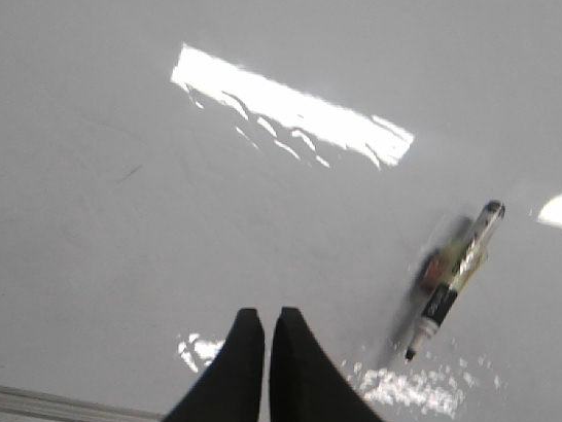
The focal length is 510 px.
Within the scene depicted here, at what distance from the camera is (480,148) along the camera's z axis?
0.401 m

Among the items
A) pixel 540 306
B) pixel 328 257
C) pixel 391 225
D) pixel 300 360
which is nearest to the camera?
pixel 300 360

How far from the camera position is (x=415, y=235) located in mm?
365

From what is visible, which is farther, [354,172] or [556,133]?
[556,133]

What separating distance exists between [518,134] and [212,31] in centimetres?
26.0

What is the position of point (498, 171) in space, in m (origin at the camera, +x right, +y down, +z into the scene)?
(0.171, -0.031, 0.405)

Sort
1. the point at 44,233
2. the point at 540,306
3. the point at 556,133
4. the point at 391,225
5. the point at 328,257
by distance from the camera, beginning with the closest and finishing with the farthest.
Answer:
the point at 44,233 < the point at 328,257 < the point at 391,225 < the point at 540,306 < the point at 556,133

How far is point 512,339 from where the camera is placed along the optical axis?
1.265ft

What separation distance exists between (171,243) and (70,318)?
2.61 inches

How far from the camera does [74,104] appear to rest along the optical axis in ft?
0.930

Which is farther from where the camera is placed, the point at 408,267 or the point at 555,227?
the point at 555,227

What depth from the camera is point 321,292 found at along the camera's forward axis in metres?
0.331

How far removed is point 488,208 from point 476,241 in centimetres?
2.7

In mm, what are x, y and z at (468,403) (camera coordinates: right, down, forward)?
(131, 135, 364)

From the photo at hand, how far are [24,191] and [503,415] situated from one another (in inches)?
13.79

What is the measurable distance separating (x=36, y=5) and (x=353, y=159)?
215 mm

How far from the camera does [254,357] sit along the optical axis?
90 millimetres

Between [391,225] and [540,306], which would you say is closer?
[391,225]

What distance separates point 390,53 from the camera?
38.0 centimetres

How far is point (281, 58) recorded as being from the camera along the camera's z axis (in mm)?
341

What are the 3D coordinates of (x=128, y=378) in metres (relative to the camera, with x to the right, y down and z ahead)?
(-0.084, 0.092, 0.282)

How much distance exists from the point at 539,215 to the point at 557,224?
0.75 inches

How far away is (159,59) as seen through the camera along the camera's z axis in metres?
0.307
